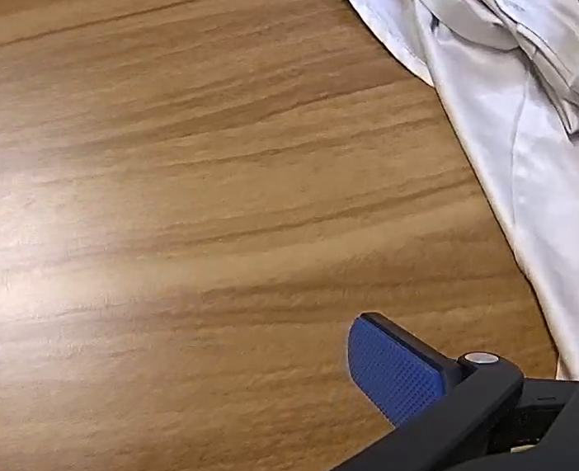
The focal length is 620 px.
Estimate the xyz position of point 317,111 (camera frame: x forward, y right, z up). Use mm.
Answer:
(330, 16, 66)

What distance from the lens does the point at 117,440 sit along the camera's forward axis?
0.848ft

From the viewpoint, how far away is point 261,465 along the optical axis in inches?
10.50

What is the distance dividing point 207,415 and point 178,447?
0.020 meters

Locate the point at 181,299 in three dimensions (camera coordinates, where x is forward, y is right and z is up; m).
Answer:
(0.286, -0.050, -0.030)

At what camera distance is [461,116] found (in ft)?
1.096

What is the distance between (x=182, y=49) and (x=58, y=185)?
0.106m

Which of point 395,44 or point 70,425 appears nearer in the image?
point 70,425

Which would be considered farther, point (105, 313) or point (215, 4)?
point (215, 4)

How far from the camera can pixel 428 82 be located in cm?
34.4

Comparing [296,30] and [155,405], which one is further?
[296,30]

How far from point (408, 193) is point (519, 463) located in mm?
258

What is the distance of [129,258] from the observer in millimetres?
288

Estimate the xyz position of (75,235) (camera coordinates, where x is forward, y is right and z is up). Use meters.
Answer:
(0.287, -0.103, -0.001)

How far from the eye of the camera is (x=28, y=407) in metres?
0.255

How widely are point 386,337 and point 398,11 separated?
0.924 ft

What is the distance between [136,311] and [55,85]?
13.6 centimetres

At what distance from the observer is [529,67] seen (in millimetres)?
342

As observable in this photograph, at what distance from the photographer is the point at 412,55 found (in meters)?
0.346

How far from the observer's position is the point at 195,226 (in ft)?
0.982

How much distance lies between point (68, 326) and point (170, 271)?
0.181ft
